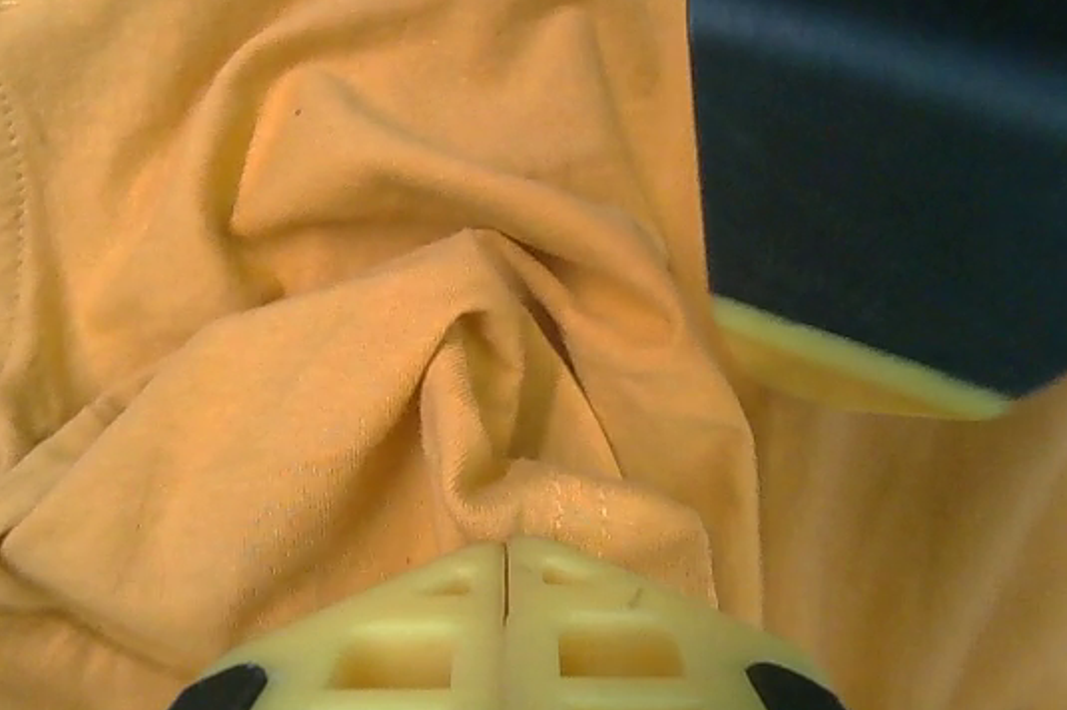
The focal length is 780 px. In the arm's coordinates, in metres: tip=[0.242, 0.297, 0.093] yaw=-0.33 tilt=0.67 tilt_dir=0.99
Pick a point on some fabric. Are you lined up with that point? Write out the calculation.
Fabric: pixel (306, 266)
Spot straight below the gripper: (447, 534)
Gap right in the image ≈ -0.029 m
Gap up in the image ≈ 0.054 m
Image right, in the arm's axes = (cos(yaw), sin(yaw)) = (cos(-0.33), sin(-0.33)) = (0.946, -0.324)
Image up, in the arm's axes = (-sin(yaw), cos(yaw)) = (0.324, 0.946)
Move = gap right × image right + gap up × image up = -0.029 × (0.946, -0.324) + 0.054 × (0.324, 0.946) = (-0.010, 0.060) m
Target = tip + move = (0.242, 0.297) + (-0.010, 0.060) = (0.232, 0.357) m
Distance to move = √((-0.010)² + 0.060²) = 0.061 m
Lined up (within 0.02 m)? 0.061 ≥ 0.02, so no
